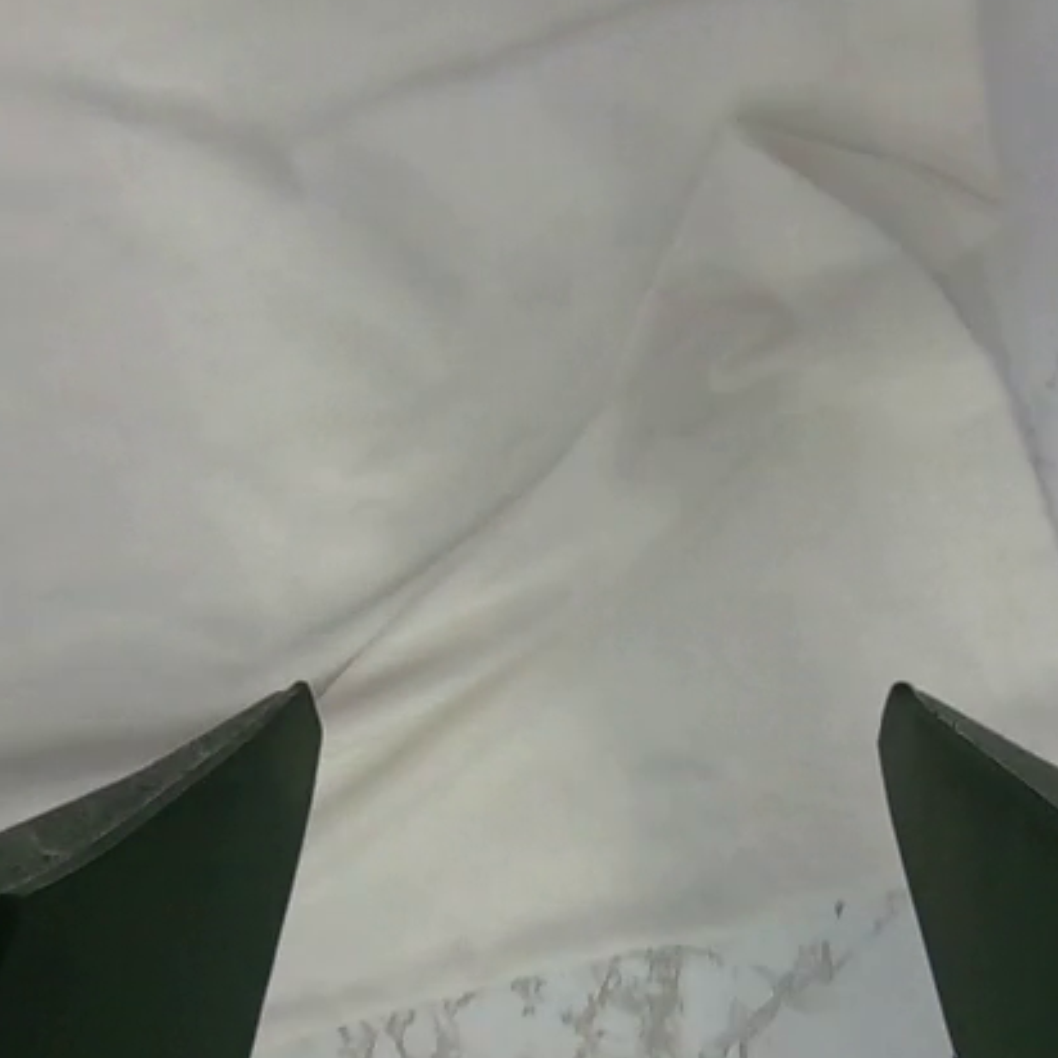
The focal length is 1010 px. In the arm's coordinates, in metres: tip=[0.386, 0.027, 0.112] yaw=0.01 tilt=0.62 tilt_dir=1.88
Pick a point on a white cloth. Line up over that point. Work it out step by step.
White cloth: pixel (389, 332)
Spot straight below the gripper: (696, 535)
Gap right in the image ≈ -0.082 m
Gap up in the image ≈ 0.052 m
Image right, in the arm's axes = (cos(yaw), sin(yaw)) = (cos(0.01), sin(0.01)) = (1.000, 0.010)
Image up, in the arm's axes = (-sin(yaw), cos(yaw)) = (-0.010, 1.000)
Move = gap right · image right + gap up · image up = -0.082 · (1.000, 0.010) + 0.052 · (-0.010, 1.000) = (-0.083, 0.051) m
Goal = tip + move = (0.386, 0.027) + (-0.083, 0.051) = (0.303, 0.078) m
Distance to move = √((-0.083)² + 0.051²) = 0.097 m
Lined up already (within 0.02 m)? 0.097 ≥ 0.02, so no
